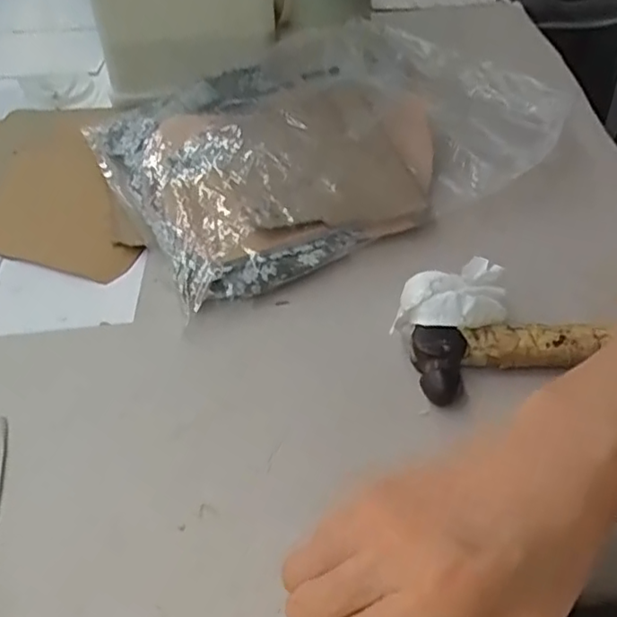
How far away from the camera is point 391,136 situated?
1.605ft

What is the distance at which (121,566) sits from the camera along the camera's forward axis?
0.29 meters

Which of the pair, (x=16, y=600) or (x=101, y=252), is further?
(x=101, y=252)

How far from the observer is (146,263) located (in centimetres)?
44.0

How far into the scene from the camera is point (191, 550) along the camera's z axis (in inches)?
11.82

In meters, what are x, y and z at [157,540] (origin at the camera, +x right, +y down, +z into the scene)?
(-0.072, 0.110, 0.303)

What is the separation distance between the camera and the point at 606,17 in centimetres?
118.6

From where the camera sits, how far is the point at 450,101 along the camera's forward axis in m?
0.49

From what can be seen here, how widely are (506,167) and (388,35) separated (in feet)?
0.61

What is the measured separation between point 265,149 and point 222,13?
156mm

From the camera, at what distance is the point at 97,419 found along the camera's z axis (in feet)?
1.16

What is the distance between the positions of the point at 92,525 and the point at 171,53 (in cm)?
39.5

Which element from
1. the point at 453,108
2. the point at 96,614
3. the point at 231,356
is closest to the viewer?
the point at 96,614

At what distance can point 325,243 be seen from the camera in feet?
1.41

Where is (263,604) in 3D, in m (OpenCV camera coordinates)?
(-0.020, 0.132, 0.285)

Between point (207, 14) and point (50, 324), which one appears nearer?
point (50, 324)

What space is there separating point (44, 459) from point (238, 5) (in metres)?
0.39

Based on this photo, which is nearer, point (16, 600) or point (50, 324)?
point (16, 600)

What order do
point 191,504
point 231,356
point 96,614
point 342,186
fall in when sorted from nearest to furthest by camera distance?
point 96,614
point 191,504
point 231,356
point 342,186

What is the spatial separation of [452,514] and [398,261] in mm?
240

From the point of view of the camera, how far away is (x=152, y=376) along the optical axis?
371 mm

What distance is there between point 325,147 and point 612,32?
97.5 centimetres

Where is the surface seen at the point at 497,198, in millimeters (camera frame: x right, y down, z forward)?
(135, -79, 456)
